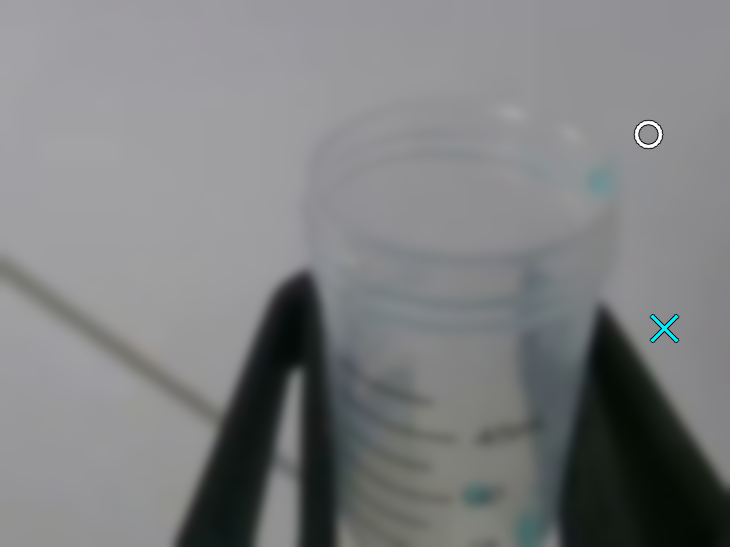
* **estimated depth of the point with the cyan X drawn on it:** 0.278 meters.
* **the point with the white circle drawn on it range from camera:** 0.270 meters.
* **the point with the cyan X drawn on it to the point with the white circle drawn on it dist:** 0.064 meters.
